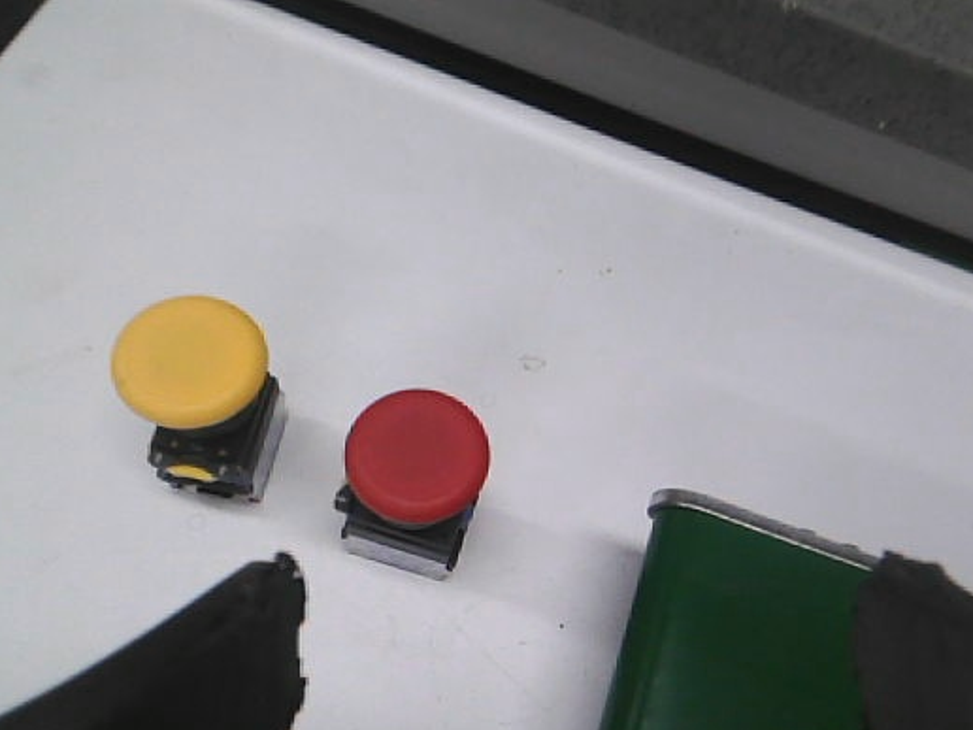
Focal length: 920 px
Can you estimate how wide the round red domed button cap at pixel column 417, row 451 actually is in inches? Digits only.
1.5
How distant is the round red domed button cap at pixel column 417, row 451 from the yellow button at pixel column 191, row 357 in inches? Digits only.
2.5
Camera distance of the round red domed button cap at pixel column 417, row 451 in inches? Digits only.
9.7
